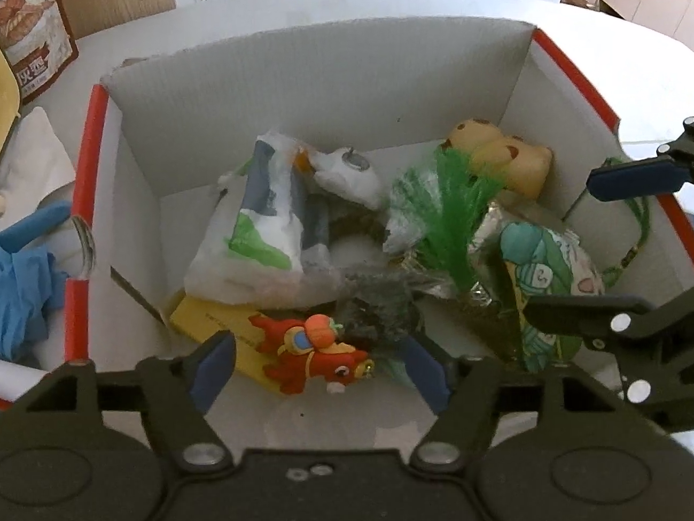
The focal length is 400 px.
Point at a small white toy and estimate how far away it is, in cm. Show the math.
Position in the image: (347, 170)
Opposite edges: (307, 155), (384, 190)
Size in pixels = √((384 − 307)² + (190 − 155)²) = 85 px
Actual size ≈ 5.2 cm
Depth = focal length × actual size / size in pixels = 400 × 5.2 / 85 = 24.5 cm
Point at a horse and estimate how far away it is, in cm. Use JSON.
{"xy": [314, 352], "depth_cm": 17.0}
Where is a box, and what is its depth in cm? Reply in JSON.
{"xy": [325, 78], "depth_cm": 22.3}
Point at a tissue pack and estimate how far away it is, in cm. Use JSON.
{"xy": [267, 229], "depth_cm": 17.9}
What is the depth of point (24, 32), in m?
0.280
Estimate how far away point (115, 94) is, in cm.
18.5
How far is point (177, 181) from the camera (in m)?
0.256
